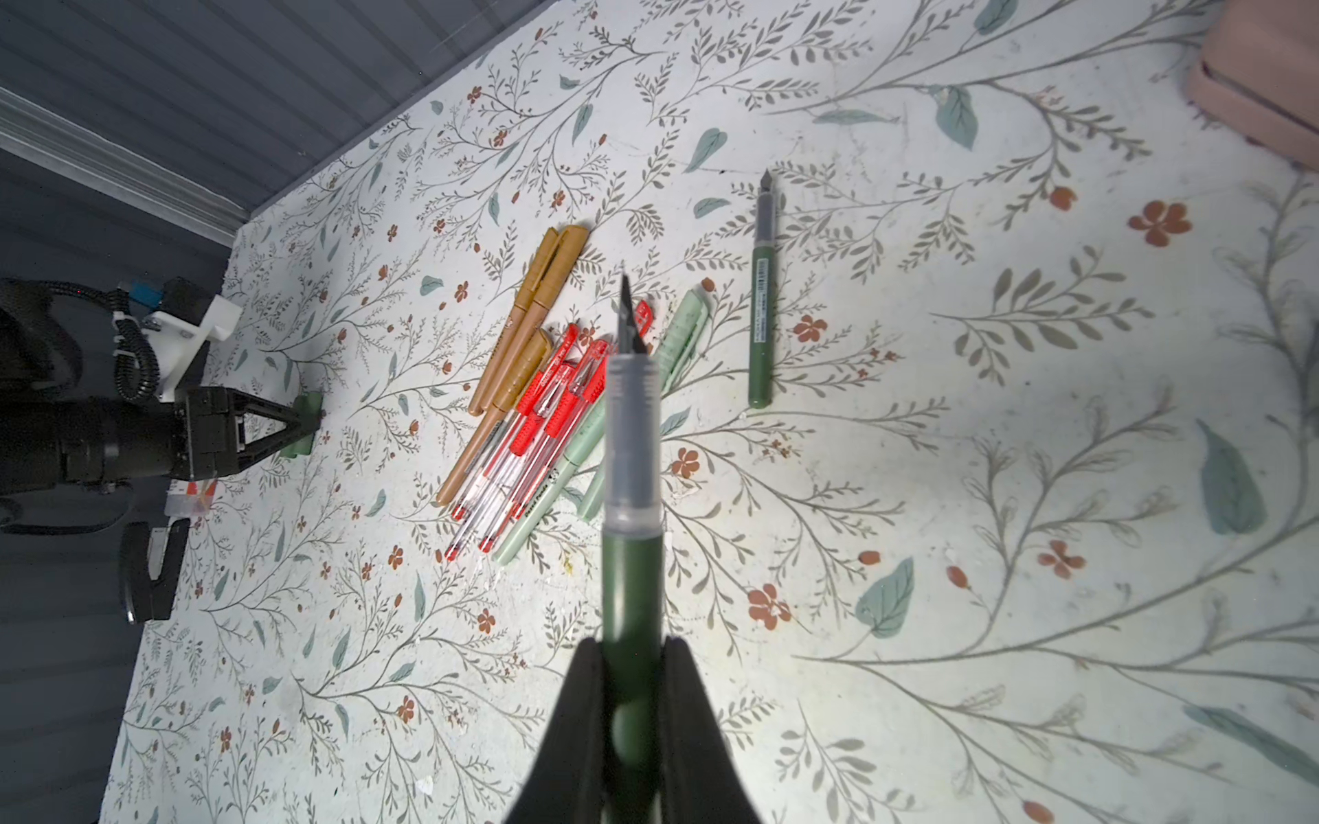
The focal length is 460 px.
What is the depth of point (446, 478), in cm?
34.2
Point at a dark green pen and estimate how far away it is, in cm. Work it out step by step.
Location: (762, 255)
Endpoints: (759, 408), (766, 172)
Size in the image = sqrt((766 - 759)**2 + (408 - 172)**2) = 236 px
Actual size ~ 12.3 cm
Depth = focal length * actual size / size in the image = 460 * 12.3 / 236 = 24.0 cm
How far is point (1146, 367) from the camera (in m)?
0.17
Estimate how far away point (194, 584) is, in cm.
49.9
